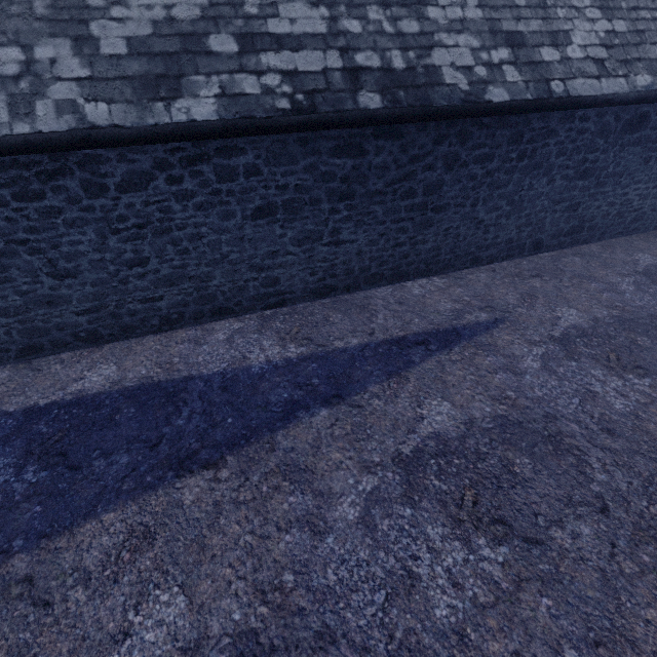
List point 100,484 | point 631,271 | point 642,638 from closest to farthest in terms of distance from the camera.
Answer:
point 642,638
point 100,484
point 631,271

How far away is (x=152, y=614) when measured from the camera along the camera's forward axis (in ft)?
8.62

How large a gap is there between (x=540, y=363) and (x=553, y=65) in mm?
4741

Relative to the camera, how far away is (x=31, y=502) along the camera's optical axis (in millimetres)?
3340

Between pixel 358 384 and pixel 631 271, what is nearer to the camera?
pixel 358 384

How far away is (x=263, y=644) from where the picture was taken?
2.47m

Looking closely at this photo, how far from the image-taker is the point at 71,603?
270 centimetres

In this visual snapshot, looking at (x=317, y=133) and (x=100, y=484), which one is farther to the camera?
(x=317, y=133)

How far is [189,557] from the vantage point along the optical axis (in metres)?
2.92

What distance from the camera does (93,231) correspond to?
429 centimetres

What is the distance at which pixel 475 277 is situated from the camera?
6.56 meters

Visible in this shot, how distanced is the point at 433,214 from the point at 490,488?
14.4ft

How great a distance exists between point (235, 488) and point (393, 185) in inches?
188

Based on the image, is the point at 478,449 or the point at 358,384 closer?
the point at 478,449

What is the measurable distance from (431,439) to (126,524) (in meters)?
3.24

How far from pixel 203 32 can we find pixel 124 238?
2754mm

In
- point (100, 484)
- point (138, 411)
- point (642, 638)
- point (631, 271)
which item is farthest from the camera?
point (631, 271)

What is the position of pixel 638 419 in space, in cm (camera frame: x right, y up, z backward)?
(369, -108, -392)

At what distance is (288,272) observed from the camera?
18.2 feet

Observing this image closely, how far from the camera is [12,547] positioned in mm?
3025

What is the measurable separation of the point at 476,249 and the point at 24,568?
773cm

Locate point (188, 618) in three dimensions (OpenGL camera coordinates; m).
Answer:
(-1.11, -2.30, -2.60)

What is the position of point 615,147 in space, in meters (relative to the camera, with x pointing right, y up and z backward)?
(5.43, 3.43, -6.22)
